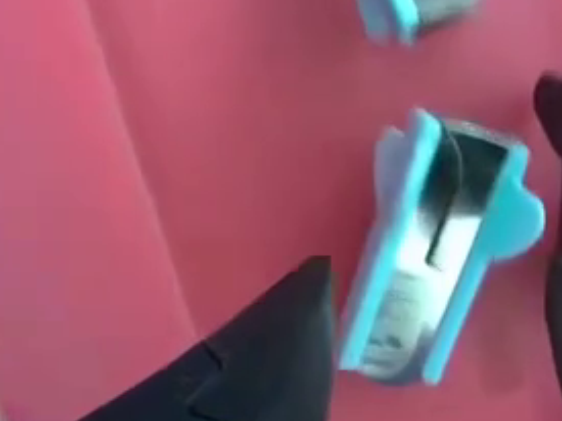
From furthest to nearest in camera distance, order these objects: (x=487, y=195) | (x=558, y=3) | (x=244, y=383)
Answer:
(x=558, y=3)
(x=487, y=195)
(x=244, y=383)

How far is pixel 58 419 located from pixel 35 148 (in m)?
0.055

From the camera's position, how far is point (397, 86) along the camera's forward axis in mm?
141

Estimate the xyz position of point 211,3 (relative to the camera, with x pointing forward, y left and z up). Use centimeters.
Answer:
(14.0, 1.4, 4.3)

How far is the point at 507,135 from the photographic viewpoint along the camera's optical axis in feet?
0.462

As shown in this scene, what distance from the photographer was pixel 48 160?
0.466 ft

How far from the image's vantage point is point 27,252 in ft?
0.470

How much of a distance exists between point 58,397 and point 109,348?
0.014 m

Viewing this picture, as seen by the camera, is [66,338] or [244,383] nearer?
[244,383]

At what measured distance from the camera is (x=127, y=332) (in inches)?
5.67

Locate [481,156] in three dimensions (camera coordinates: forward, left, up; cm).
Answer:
(11.6, -3.6, 1.0)

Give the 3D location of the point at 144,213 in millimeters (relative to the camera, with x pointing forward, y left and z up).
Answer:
(143, 27, 0)

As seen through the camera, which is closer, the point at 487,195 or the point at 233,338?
the point at 233,338

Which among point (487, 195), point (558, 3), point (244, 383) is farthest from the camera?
point (558, 3)

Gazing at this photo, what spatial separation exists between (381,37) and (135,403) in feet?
0.306

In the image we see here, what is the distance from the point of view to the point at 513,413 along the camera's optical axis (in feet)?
0.474

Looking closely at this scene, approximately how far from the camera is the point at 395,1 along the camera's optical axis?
0.119 metres

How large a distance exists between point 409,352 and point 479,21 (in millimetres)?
72

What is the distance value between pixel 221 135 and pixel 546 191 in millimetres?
72

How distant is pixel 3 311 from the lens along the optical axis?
14.4cm

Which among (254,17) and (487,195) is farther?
(254,17)

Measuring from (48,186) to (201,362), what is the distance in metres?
0.080

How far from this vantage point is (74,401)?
0.145 meters
